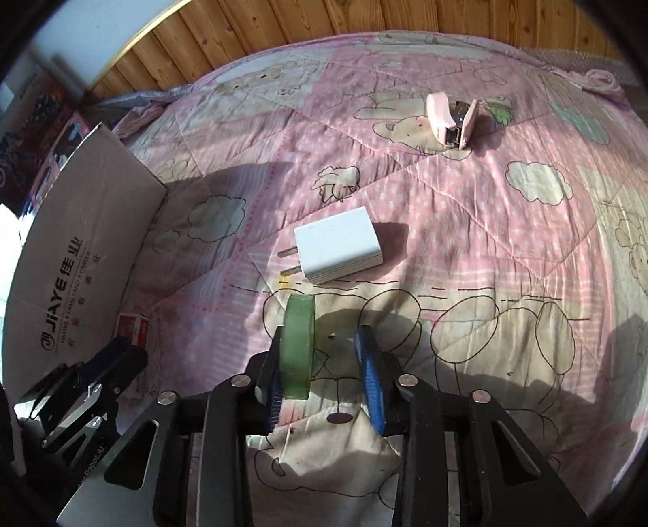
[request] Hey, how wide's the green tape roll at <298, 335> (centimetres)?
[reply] 1.4 cm
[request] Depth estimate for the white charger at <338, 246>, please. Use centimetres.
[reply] 12.8 cm
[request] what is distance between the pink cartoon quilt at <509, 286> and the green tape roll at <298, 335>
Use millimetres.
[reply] 115 mm
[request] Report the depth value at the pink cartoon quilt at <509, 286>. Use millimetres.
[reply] 109 mm
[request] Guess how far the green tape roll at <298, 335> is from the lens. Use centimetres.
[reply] 9.9 cm
